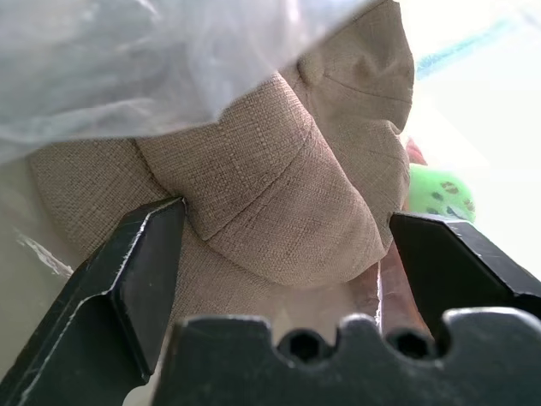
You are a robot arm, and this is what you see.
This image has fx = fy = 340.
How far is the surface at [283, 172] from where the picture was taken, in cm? Around 10.5 cm
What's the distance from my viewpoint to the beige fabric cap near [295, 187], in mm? Around 109 mm
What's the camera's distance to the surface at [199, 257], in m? Around 0.106 m
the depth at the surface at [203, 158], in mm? Around 99 mm
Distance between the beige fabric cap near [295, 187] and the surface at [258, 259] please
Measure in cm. Around 2.6 cm
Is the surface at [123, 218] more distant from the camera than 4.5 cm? Yep
